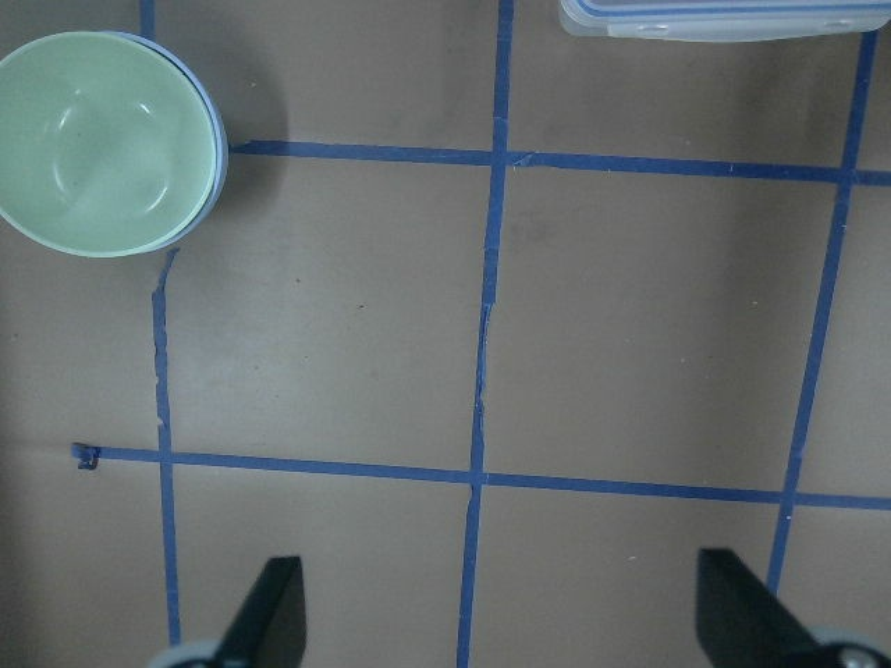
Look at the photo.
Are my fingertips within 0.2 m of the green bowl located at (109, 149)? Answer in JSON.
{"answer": false}
